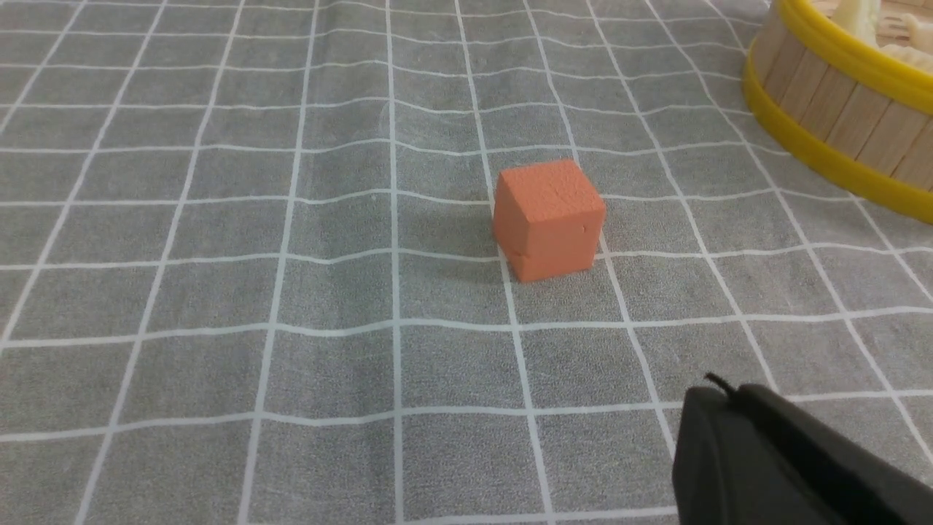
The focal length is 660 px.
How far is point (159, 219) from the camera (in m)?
0.302
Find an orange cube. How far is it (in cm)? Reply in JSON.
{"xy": [550, 217], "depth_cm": 26.6}
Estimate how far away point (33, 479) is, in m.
0.214
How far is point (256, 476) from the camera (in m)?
0.220
